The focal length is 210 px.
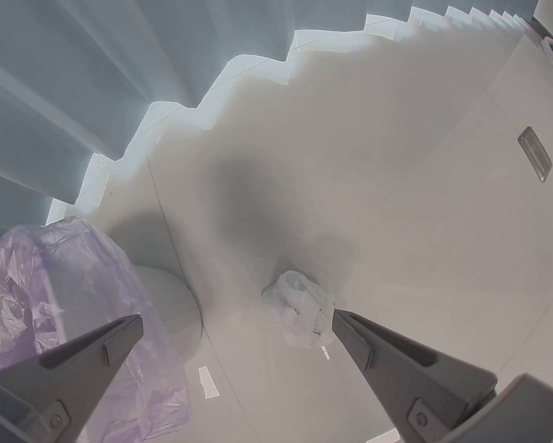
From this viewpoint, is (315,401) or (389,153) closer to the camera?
(315,401)

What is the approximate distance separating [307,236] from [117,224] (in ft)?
1.209

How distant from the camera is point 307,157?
12.72 inches

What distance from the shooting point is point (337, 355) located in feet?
0.863

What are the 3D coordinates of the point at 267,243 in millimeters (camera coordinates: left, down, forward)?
(13, 32, 304)

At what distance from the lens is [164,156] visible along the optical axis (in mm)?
361

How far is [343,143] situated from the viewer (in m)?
0.321

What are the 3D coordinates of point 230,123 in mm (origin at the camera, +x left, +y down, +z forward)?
(82, -183, 356)

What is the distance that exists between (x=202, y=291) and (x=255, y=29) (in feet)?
1.565

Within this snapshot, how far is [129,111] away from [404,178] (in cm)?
51.5

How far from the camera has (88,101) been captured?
0.746 ft

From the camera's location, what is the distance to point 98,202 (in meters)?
0.363

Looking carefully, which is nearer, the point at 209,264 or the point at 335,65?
the point at 209,264

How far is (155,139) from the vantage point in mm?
375

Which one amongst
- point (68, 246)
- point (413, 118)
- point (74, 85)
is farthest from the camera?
point (413, 118)

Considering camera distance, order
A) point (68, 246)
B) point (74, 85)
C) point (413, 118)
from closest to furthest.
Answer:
point (68, 246) < point (74, 85) < point (413, 118)

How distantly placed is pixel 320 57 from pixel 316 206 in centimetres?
32.5

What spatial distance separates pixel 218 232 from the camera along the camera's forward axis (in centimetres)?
31.5

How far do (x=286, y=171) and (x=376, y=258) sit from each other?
0.185m

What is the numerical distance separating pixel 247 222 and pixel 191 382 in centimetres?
28.7

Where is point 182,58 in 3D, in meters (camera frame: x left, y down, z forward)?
(0.142, -0.267, 0.256)

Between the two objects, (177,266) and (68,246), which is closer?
(68,246)

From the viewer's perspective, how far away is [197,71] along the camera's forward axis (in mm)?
301
